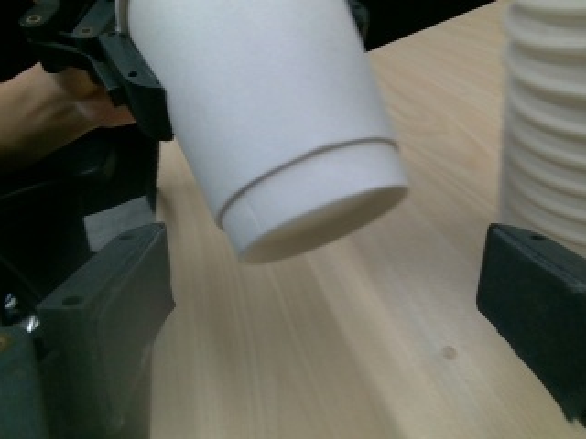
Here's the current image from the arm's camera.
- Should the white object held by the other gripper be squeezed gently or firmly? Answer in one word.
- Gently
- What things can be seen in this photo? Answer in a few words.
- Paper cups, black grippers, a table and part of an arm
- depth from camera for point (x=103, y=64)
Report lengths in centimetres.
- Point (x=103, y=64) sits about 13.5 cm away.
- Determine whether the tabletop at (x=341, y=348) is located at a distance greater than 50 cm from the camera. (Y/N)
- N
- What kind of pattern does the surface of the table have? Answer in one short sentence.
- It has a light wood grain with a small knot.
